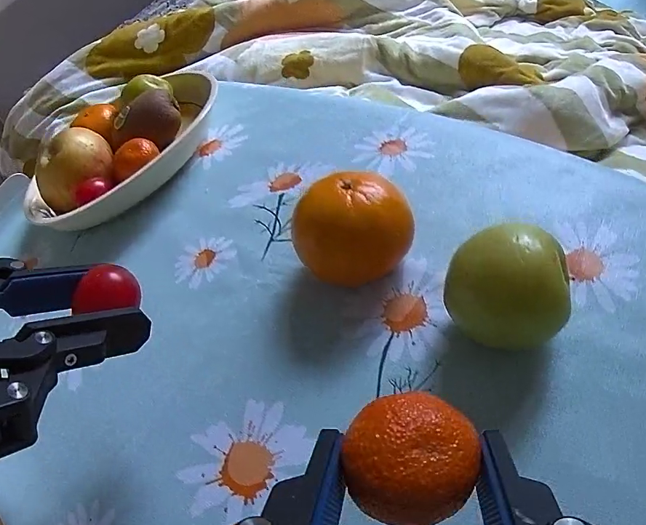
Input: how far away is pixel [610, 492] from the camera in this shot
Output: 13.2 cm
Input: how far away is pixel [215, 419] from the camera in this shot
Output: 19.9 cm
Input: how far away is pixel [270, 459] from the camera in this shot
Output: 18.0 cm
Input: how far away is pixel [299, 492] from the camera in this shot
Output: 8.7 cm
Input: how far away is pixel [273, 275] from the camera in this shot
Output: 24.6 cm
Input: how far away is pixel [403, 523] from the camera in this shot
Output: 9.7 cm
